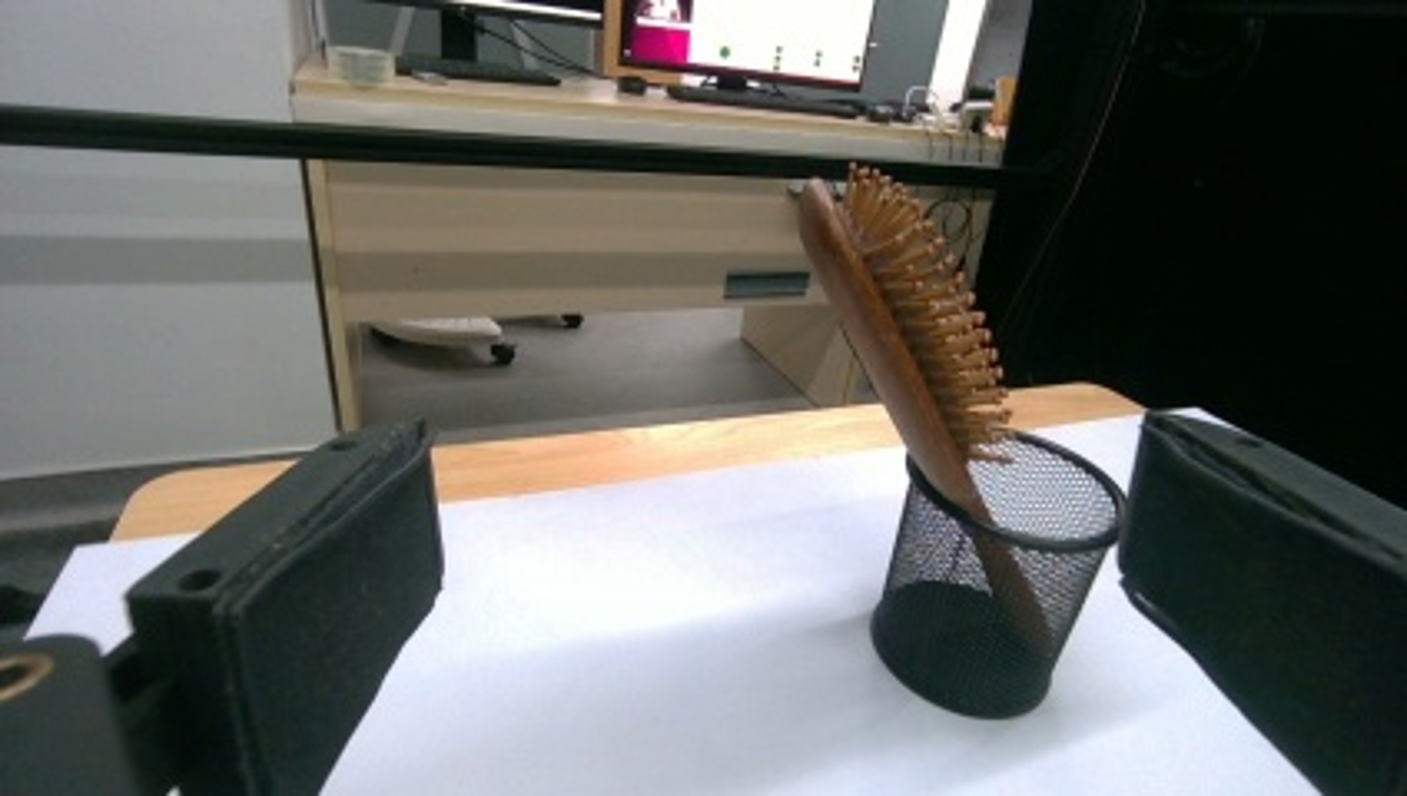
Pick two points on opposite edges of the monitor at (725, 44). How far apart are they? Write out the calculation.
True size ≈ 61.9 cm
Edges: (618, 44), (871, 44)
Apparent size = 871 - 618 = 253 px
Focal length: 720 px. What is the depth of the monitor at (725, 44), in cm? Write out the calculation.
Depth = focal length * true size / apparent size = 720 * 61.9 / 253 = 176.2 cm
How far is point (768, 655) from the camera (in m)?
0.33
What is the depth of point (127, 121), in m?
0.83
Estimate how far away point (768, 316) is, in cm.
211.1
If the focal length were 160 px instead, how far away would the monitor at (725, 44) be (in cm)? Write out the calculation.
Depth = focal length * true size / apparent size = 160 * 61.9 / 253 = 39.1 cm
